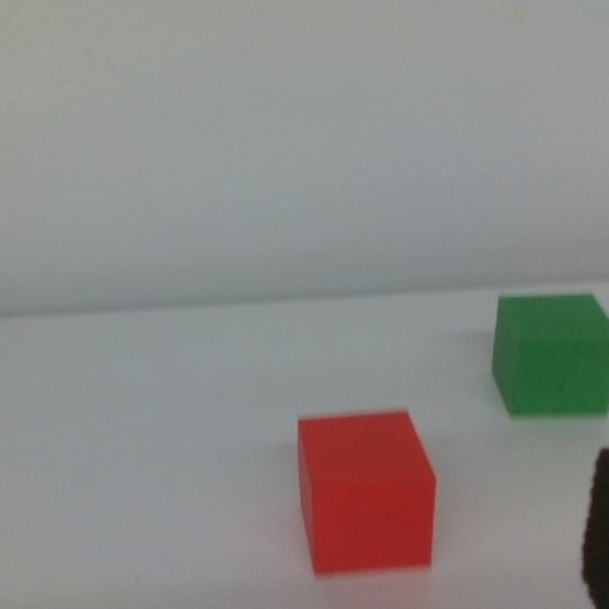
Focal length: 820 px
To be level with the red cube at (365, 490), the gripper must still advance 7.3 in.
From the hand's current position, the green cube at (555, 354) is to the right.
Ignoring sideways offset, the green cube at (555, 354) is ahead of the fingertips along the gripper's pointing direction by 11.7 in.
In the left-right direction, the red cube at (365, 490) is displaced from the claw by 2.0 in to the right.
